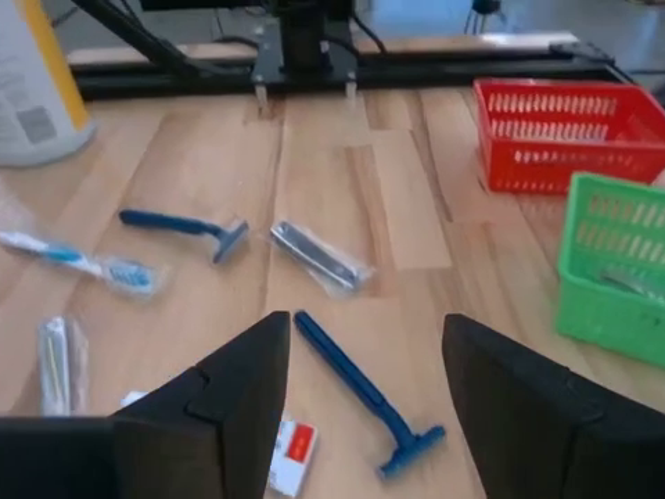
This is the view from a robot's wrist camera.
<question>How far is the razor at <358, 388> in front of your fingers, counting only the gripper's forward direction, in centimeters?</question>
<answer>10.9 cm</answer>
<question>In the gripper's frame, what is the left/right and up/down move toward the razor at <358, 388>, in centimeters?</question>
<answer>right 0.2 cm; down 10.2 cm</answer>
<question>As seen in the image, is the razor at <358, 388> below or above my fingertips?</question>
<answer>below</answer>
